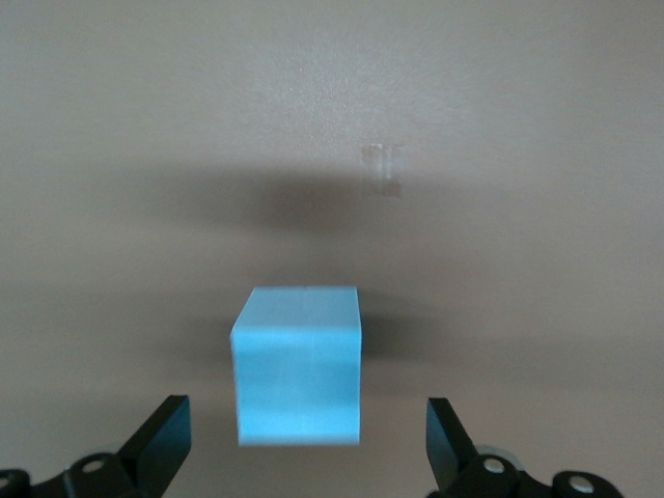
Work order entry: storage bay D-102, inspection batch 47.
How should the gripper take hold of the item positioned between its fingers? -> Close the two fingers evenly on its opposite left and right sides before lifting.
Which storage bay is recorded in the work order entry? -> D-102
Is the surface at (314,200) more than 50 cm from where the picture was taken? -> No
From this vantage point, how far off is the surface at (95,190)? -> ~24.2 cm
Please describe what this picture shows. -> A light blue block rests on a plain greyish-beige surface between two black gripper fingers, with a small piece of clear tape behind it.
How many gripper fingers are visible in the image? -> Two gripper fingers
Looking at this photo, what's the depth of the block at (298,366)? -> ~19.5 cm
